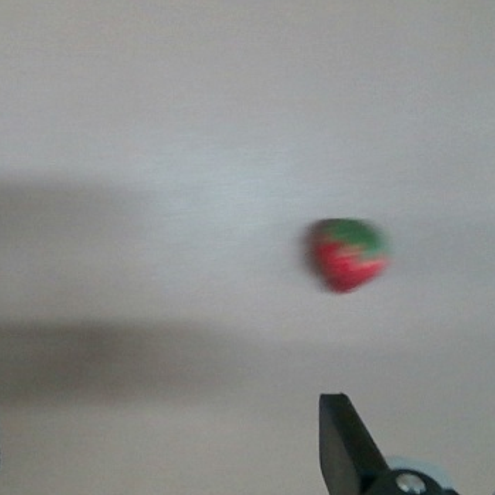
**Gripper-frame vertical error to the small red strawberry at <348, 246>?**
1.2 inches up

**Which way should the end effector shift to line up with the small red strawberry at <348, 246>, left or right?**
right

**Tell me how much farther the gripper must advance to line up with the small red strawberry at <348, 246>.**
3.8 inches

